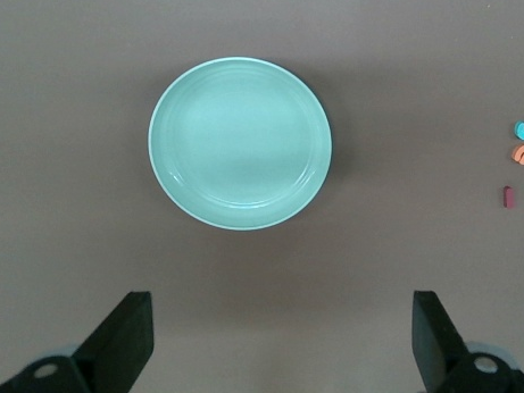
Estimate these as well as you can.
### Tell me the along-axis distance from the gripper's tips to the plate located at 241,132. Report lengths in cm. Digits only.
33.5

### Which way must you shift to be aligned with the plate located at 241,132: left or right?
left

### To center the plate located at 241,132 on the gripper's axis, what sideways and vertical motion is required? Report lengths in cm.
6.9 left; 3.5 up

